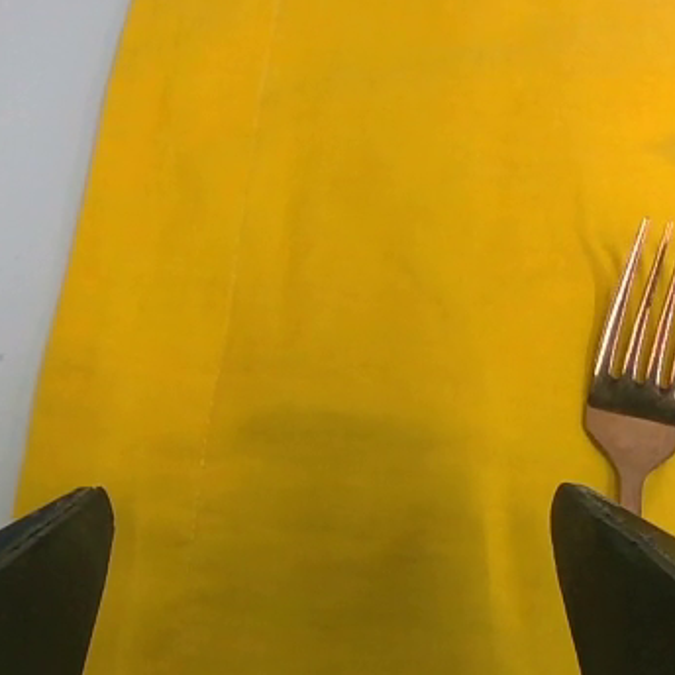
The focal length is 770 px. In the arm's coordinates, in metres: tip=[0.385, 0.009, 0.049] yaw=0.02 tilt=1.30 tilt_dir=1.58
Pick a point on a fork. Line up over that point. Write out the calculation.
Fork: at (636, 403)
Spot straight below the gripper: (327, 547)
Error right in the picture: about 0.077 m
Error up in the picture: about 0.034 m
Picture right, in the arm's axes = (cos(yaw), sin(yaw)) = (cos(0.02), sin(0.02)) = (1.000, 0.020)
Picture up, in the arm's axes = (-sin(yaw), cos(yaw)) = (-0.020, 1.000)
Move = error right * picture right + error up * picture up = 0.077 * (1.000, 0.020) + 0.034 * (-0.020, 1.000) = (0.076, 0.036) m
Goal = tip + move = (0.385, 0.009) + (0.076, 0.036) = (0.461, 0.045) m
Distance to move = sqrt(0.076^2 + 0.036^2) = 0.084 m
Lined up to begin with (within 0.02 m)? 0.084 >= 0.02, so no
